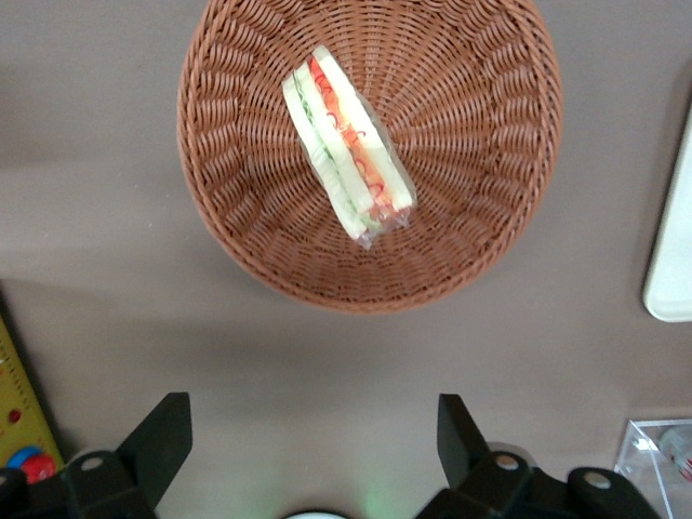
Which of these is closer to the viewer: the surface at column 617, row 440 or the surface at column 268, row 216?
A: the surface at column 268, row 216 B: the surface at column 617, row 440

A

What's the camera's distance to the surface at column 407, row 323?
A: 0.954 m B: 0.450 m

B

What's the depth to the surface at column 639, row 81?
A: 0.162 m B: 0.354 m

B

